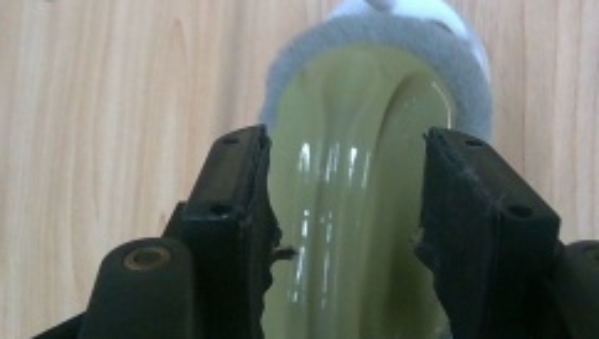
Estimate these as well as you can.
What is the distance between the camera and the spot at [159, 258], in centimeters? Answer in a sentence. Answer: The spot at [159, 258] appears at a camera distance of 7.2 cm.
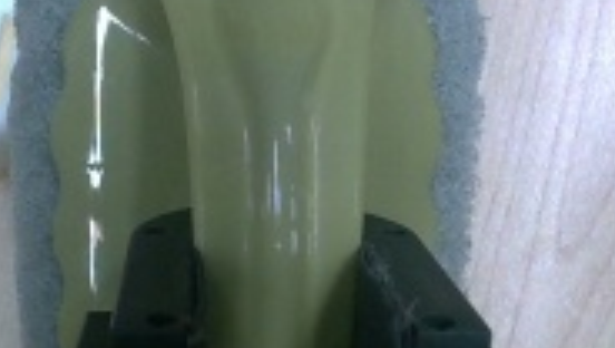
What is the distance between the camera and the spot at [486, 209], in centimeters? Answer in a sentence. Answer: The spot at [486, 209] appears at a camera distance of 18.1 cm.
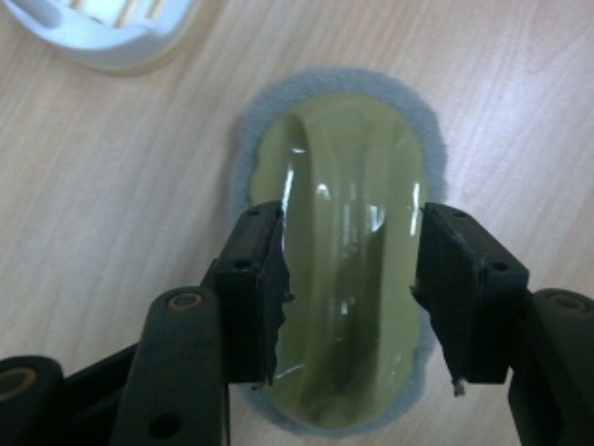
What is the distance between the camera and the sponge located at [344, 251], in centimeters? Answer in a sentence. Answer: The sponge located at [344, 251] appears at a camera distance of 12.7 cm.
